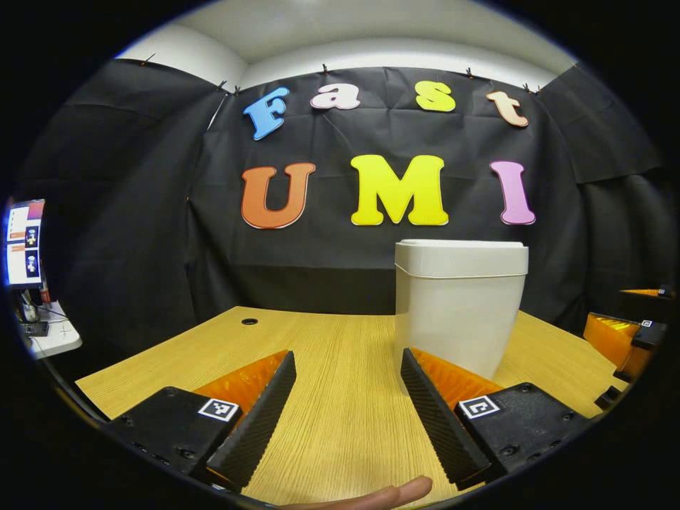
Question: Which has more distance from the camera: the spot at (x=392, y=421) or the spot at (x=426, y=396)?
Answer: The spot at (x=392, y=421).

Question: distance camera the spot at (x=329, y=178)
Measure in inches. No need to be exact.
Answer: 30 inches.

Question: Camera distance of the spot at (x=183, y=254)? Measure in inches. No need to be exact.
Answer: 30 inches.

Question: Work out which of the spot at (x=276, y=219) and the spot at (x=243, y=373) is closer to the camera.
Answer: The spot at (x=243, y=373).

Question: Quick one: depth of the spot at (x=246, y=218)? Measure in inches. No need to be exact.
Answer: 30 inches.

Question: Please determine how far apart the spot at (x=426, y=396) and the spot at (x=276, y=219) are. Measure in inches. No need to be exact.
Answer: 30 inches.

